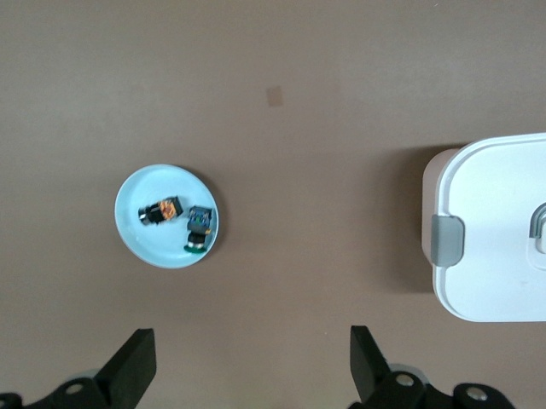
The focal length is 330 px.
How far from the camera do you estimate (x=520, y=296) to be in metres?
0.408

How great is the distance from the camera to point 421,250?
0.561 metres

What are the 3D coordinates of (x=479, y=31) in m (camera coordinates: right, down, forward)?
(0.293, -0.256, 0.472)

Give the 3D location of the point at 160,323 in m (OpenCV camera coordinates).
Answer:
(-0.225, 0.226, 0.645)

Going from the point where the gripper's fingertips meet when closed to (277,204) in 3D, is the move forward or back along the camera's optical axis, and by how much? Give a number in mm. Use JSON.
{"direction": "forward", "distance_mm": 399}

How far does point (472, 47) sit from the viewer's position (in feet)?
1.568

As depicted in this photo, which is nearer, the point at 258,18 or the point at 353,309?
the point at 258,18

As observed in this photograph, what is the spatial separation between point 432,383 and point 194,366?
46.6 cm

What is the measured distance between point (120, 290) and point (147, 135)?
0.305m

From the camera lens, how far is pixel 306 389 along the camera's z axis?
652 mm

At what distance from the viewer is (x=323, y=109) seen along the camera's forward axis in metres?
0.519

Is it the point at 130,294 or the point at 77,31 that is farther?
the point at 130,294

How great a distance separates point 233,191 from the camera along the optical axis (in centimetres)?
56.5

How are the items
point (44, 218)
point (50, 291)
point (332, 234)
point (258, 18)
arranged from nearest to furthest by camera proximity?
point (258, 18) < point (332, 234) < point (44, 218) < point (50, 291)

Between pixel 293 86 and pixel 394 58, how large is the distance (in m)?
0.155

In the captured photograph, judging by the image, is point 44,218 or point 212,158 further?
point 44,218

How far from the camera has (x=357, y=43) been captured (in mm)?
491

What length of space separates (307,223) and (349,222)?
0.070 m

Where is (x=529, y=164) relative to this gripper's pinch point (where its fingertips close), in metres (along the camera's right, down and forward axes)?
(0.295, -0.112, 0.203)

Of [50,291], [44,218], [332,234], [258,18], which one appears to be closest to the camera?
[258,18]

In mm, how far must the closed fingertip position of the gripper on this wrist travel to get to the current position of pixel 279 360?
531

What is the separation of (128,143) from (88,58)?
0.481ft

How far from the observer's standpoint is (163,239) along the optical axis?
1.964ft

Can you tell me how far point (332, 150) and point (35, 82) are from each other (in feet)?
1.669

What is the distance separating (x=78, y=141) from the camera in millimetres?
569

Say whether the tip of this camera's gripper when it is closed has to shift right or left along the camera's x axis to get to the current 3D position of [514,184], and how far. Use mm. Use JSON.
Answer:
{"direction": "right", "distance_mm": 283}

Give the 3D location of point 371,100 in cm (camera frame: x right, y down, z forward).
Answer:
(14.8, -16.7, 50.9)
